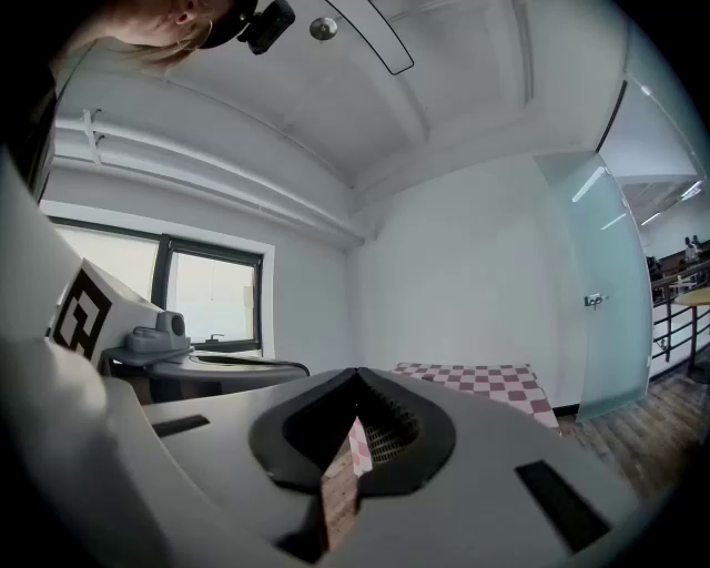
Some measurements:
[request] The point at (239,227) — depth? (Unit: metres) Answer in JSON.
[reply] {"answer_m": 1.16}
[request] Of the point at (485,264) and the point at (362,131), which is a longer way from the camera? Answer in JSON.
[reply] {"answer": "point at (362,131)"}
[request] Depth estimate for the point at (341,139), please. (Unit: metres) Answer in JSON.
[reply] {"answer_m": 1.76}
